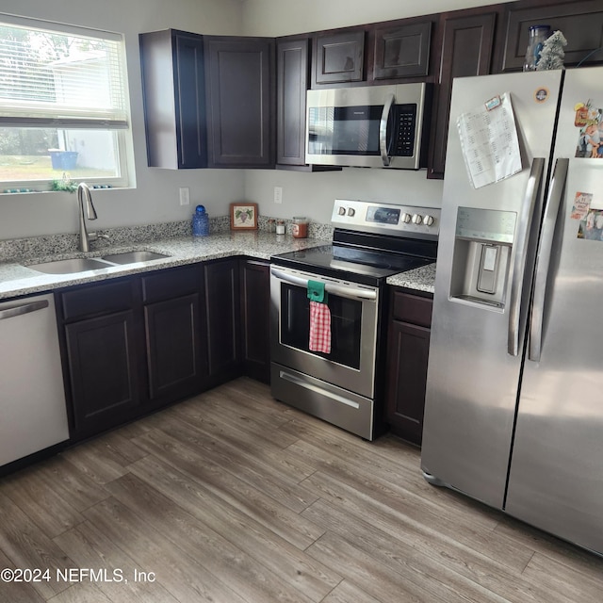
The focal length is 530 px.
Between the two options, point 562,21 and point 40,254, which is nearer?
point 562,21

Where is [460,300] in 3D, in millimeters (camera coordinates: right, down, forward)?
(664, -6, 2209)

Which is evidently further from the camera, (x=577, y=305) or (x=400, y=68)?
(x=400, y=68)

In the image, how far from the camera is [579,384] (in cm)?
193

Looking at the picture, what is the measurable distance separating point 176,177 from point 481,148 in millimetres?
2296

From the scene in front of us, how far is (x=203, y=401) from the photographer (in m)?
3.31

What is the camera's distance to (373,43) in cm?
283

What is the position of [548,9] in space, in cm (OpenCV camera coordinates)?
(105, -124, 224)

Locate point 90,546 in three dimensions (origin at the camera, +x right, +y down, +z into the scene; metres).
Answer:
(-0.84, 0.98, 2.11)

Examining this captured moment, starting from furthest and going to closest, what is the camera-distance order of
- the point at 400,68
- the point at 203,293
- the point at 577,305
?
the point at 203,293 → the point at 400,68 → the point at 577,305

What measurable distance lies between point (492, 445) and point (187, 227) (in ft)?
8.33

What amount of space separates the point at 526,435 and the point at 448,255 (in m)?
0.79

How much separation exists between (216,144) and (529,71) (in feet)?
6.82

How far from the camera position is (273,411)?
10.5 feet

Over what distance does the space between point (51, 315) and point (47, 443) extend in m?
0.65

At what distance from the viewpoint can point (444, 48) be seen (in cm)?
256

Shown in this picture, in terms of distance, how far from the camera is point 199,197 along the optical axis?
3.85m

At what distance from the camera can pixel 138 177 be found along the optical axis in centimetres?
345

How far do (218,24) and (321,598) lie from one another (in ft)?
11.8

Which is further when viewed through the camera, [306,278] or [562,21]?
[306,278]

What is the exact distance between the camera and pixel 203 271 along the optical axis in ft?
10.5

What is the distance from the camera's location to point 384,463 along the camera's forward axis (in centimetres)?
270

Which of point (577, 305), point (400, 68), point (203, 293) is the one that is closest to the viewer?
point (577, 305)
